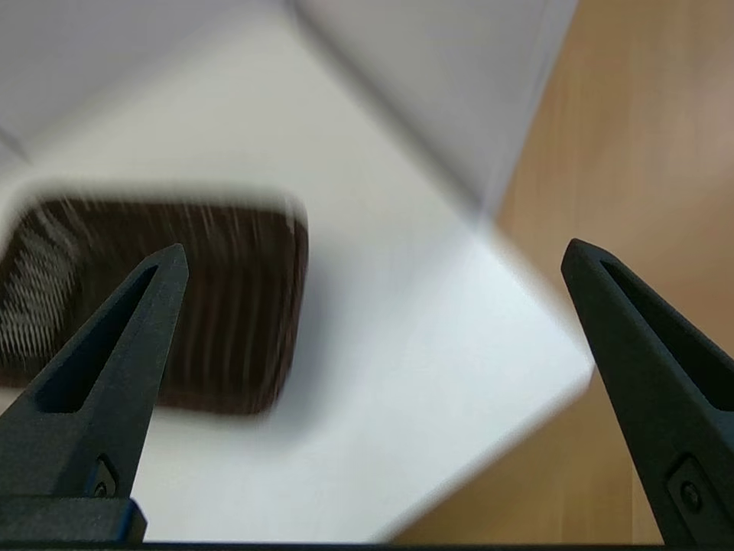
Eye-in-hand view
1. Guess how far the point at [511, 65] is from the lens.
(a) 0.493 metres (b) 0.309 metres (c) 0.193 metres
a
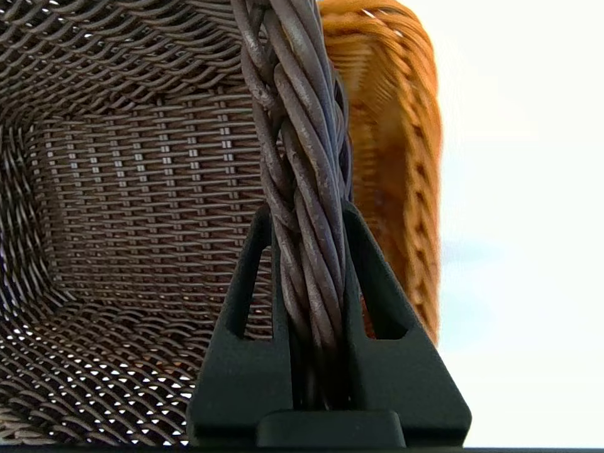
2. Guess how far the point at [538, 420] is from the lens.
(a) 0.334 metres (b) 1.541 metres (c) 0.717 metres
a
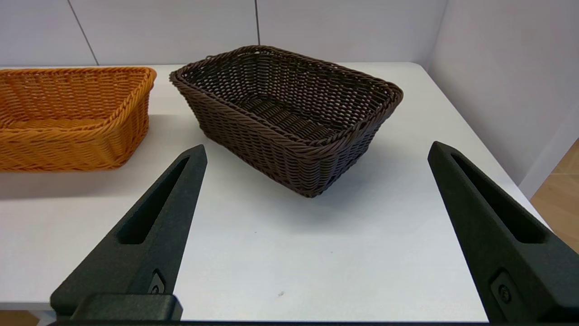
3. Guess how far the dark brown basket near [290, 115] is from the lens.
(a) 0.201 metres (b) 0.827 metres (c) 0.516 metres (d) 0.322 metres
c
